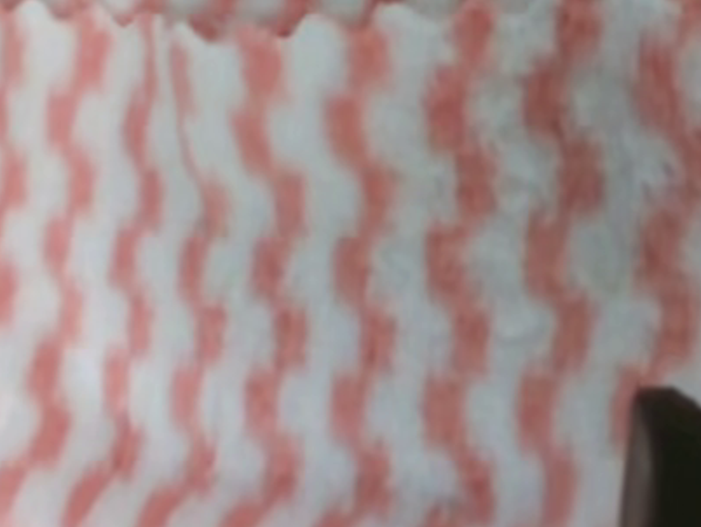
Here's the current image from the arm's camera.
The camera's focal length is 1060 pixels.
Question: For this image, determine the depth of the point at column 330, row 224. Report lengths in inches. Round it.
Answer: About 7 in from the camera.

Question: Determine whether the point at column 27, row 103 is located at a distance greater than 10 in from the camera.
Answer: no

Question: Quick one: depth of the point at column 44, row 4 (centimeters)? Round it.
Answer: Around 20 cm.

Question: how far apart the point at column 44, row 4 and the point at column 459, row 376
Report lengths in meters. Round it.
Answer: Estimated: 0.11 m.

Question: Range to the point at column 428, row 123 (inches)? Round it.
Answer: Looks like 6 in.

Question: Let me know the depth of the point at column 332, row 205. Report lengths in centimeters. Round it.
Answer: The camera is 17 cm from the point at column 332, row 205.

